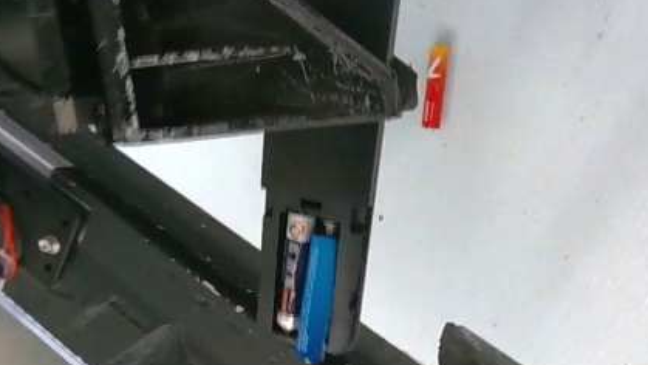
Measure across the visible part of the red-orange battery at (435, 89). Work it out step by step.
True size: about 4.3 cm
Edges: (431, 129), (440, 46)
Apparent size = sqrt((440 - 431)^2 + (129 - 46)^2) = 83 px
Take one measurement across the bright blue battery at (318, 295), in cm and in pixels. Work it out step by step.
True size: about 4.8 cm
Edges: (309, 362), (328, 224)
Apparent size = sqrt((328 - 309)^2 + (362 - 224)^2) = 139 px
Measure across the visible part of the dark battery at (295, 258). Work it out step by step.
True size: about 4.4 cm
Edges: (285, 331), (302, 213)
Apparent size = sqrt((302 - 285)^2 + (331 - 213)^2) = 119 px
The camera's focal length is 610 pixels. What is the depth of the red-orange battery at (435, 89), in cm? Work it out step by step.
Distance from the camera = focal length * true size / apparent size = 610 * 4.3 / 83 = 31.6 cm
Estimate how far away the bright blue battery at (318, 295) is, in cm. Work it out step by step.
Distance from the camera = focal length * true size / apparent size = 610 * 4.8 / 139 = 21.1 cm
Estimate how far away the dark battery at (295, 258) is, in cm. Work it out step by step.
Distance from the camera = focal length * true size / apparent size = 610 * 4.4 / 119 = 22.6 cm
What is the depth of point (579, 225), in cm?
31.8
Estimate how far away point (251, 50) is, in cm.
18.5
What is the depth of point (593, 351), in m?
0.329
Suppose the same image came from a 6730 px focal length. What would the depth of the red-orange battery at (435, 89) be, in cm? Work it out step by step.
Distance from the camera = focal length * true size / apparent size = 6730 * 4.3 / 83 = 348.7 cm
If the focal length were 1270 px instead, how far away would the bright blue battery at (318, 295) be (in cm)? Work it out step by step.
Distance from the camera = focal length * true size / apparent size = 1270 * 4.8 / 139 = 43.9 cm
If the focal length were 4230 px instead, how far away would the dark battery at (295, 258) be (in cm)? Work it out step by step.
Distance from the camera = focal length * true size / apparent size = 4230 * 4.4 / 119 = 156.4 cm
